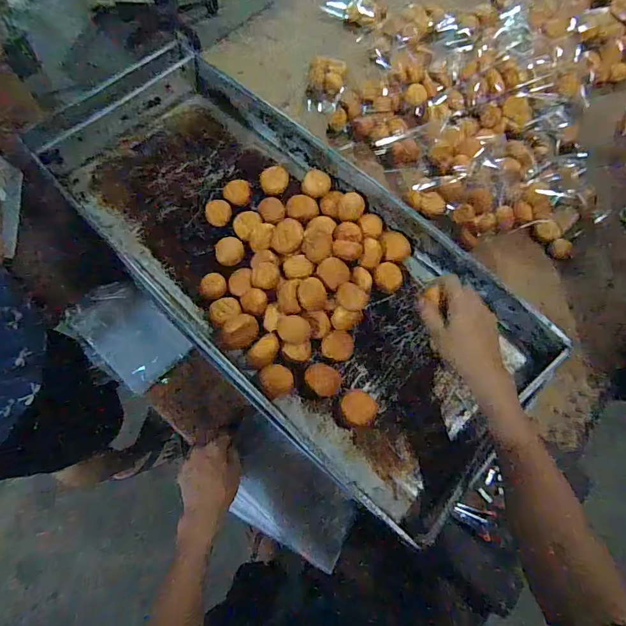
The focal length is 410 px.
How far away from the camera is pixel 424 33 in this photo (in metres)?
1.064

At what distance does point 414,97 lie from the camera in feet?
3.075

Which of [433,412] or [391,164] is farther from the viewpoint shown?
[391,164]

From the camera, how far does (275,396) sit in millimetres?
595

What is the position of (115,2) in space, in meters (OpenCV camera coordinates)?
(-1.054, -1.658, 2.188)

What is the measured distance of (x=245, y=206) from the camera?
71.8 centimetres

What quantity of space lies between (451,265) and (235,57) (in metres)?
0.840

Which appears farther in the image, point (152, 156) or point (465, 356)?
point (152, 156)

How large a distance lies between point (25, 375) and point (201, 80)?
624 millimetres

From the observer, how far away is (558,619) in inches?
15.42

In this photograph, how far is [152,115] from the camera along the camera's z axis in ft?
2.570

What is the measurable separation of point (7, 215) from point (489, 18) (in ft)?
3.965

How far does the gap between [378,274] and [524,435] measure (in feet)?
1.031

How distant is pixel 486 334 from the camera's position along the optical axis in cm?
50.5

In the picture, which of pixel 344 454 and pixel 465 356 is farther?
pixel 344 454

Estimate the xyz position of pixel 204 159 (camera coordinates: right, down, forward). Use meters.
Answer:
(-0.205, -0.292, 0.777)

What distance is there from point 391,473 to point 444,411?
0.122m

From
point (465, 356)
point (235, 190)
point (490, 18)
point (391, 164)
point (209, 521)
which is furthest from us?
point (490, 18)

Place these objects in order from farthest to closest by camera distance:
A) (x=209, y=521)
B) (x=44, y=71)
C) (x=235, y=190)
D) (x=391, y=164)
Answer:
1. (x=44, y=71)
2. (x=391, y=164)
3. (x=235, y=190)
4. (x=209, y=521)

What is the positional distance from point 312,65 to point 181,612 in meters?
1.146

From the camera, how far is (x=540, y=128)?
35.42 inches

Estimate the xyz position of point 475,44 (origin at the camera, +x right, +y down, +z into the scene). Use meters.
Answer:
(0.405, -0.668, 1.018)

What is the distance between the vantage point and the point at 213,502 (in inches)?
22.35
